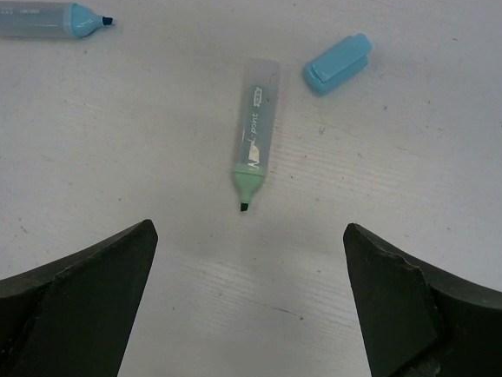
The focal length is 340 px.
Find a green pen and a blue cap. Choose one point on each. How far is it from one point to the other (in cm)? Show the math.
Green pen: at (260, 96), depth ≈ 22.7 cm
Blue cap: at (345, 58), depth ≈ 22.3 cm
Difference in the image plane ≈ 6.1 cm
Depth difference = 22.7 − 22.3 = 0.4 cm
Straight-line distance = √(difference in the image plane² + depth difference²) = √(6.1² + 0.4²) = 6.1 cm
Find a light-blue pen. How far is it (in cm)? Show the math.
Pixel: (30, 19)
Edges: (48, 37), (49, 3)
Size in pixels = √((49 − 48)² + (37 − 3)²) = 34 px
True size ≈ 2.3 cm
Distance = focal length × true size ÷ size in pixels = 340 × 2.3 ÷ 34 = 23.0 cm
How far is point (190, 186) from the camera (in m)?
0.24
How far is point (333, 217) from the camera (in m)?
0.24
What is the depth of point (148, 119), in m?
0.24
